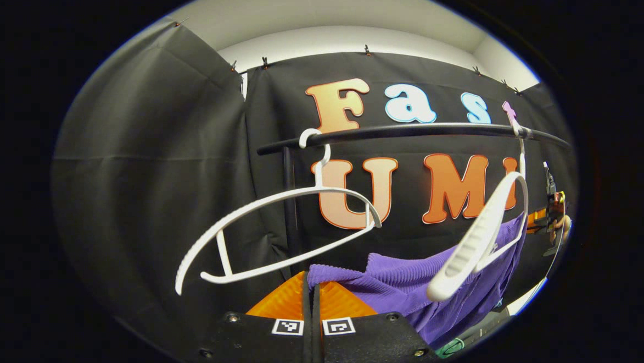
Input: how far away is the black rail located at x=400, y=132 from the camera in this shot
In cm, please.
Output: 19.3 cm.
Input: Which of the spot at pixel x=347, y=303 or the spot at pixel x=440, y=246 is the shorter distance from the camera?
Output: The spot at pixel x=347, y=303.
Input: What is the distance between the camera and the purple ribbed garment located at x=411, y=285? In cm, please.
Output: 14.0 cm.
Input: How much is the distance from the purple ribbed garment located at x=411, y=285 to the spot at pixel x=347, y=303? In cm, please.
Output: 11.0 cm.
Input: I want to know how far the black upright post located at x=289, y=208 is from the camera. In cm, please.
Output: 25.0 cm.
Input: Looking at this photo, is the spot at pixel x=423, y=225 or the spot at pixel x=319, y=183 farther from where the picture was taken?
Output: The spot at pixel x=423, y=225.
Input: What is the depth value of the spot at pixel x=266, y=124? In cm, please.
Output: 71.2 cm.
